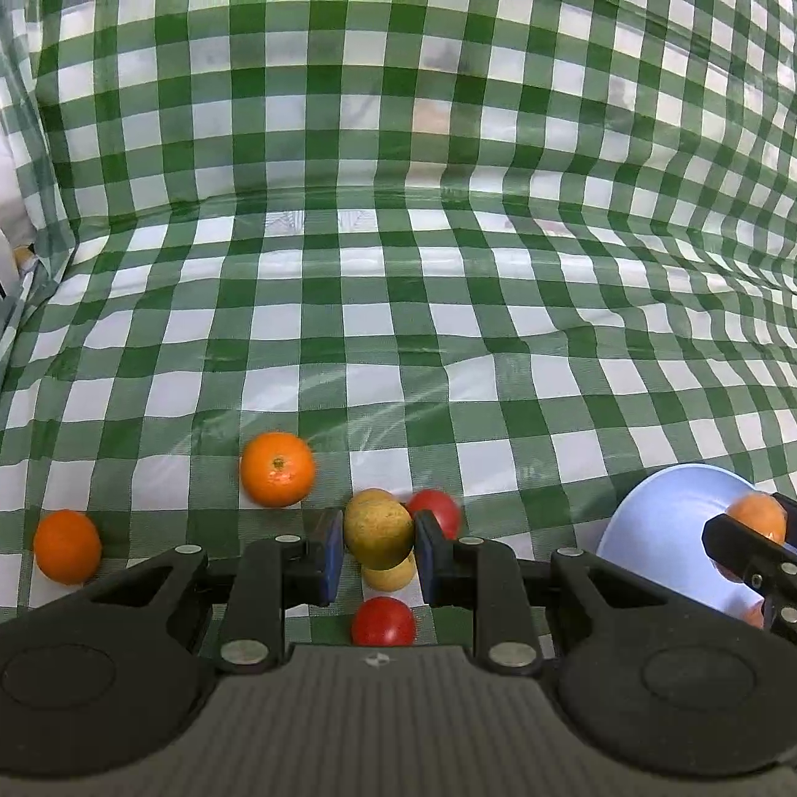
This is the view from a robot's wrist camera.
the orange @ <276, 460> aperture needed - 37 millimeters.
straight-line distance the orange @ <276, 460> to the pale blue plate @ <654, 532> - 218 millimeters.
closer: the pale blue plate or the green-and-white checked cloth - The pale blue plate.
